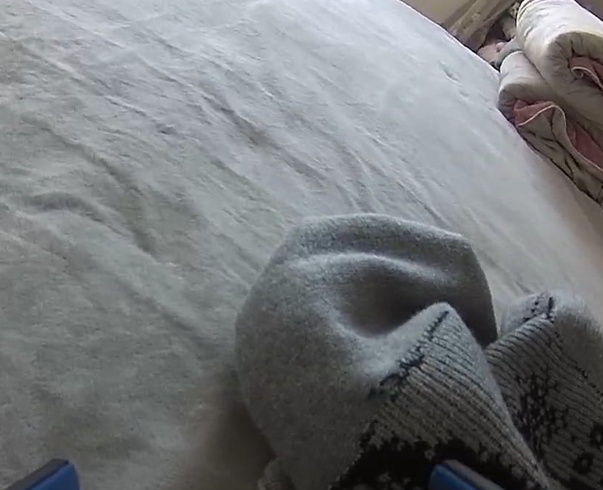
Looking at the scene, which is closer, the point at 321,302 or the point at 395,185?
the point at 321,302

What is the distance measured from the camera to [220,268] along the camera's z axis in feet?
0.765

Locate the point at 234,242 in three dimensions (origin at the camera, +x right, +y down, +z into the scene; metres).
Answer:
(-0.031, -0.001, 0.252)

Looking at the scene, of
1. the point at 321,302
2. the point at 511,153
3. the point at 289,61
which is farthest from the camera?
the point at 511,153

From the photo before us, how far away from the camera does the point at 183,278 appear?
217 mm

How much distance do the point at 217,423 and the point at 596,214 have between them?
2.720 ft

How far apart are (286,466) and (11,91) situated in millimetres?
219

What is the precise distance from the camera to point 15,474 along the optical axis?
0.127m

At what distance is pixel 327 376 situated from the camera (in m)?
0.159

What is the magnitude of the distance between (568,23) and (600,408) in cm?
87.9

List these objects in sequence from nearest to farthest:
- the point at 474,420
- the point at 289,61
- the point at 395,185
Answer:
the point at 474,420, the point at 395,185, the point at 289,61

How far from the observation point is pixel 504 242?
457 millimetres

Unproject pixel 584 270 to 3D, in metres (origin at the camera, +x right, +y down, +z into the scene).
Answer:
(0.318, 0.018, 0.558)

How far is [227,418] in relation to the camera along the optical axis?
182 millimetres

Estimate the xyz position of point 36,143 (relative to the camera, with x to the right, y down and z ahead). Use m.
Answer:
(-0.117, -0.049, 0.224)

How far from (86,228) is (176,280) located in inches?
1.65

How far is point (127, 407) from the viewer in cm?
16.4

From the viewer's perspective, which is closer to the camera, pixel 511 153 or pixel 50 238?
pixel 50 238

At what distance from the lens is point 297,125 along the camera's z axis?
0.379 metres

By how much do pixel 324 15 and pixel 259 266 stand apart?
0.535 meters

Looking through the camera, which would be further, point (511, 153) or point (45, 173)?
point (511, 153)

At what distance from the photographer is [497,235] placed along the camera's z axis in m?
0.457

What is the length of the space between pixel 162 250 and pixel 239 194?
0.070 metres
